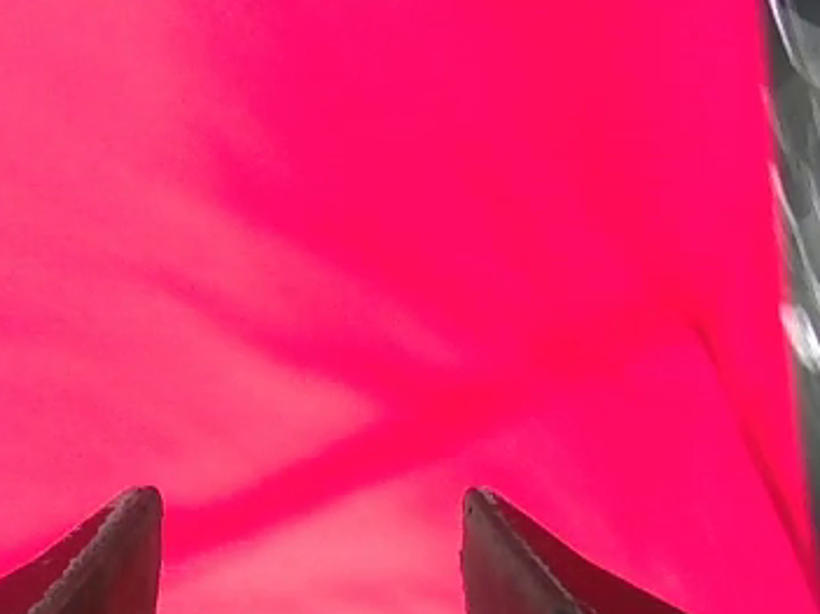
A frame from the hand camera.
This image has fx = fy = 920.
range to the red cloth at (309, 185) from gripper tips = 156 mm
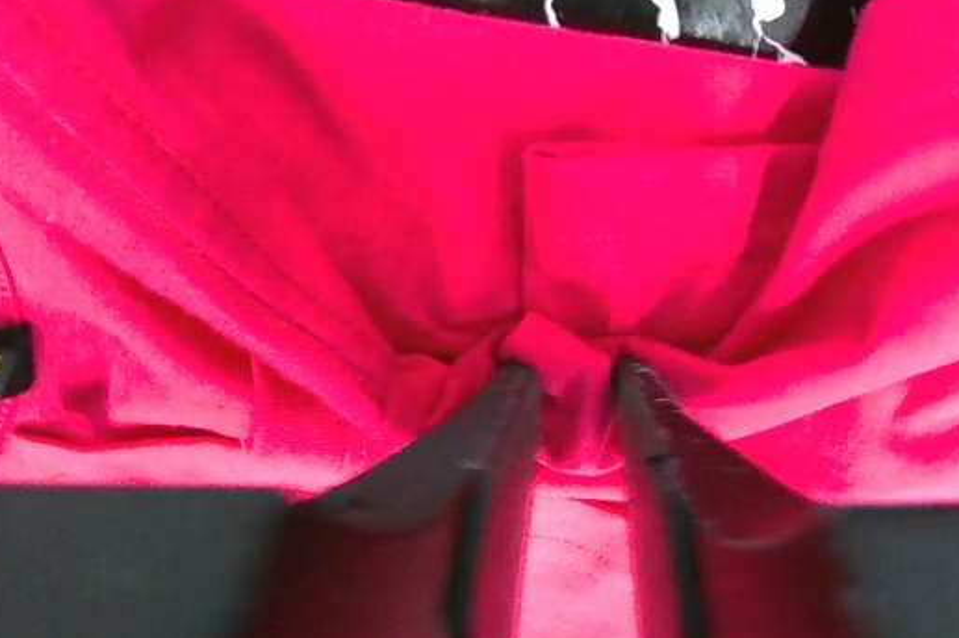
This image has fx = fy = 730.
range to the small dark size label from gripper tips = 107 mm
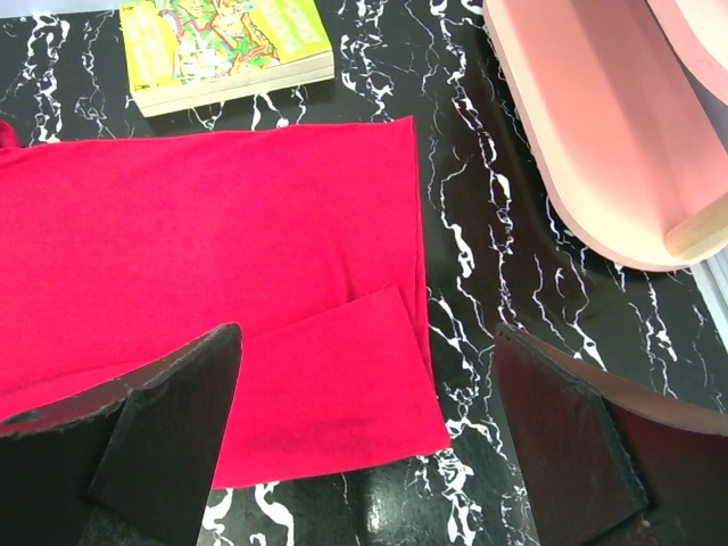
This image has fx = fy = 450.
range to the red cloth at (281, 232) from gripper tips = 267 mm
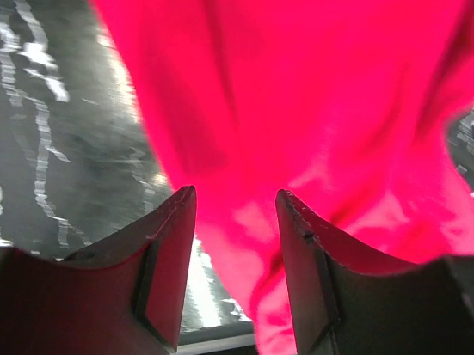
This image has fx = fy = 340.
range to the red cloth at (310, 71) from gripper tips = 67 mm
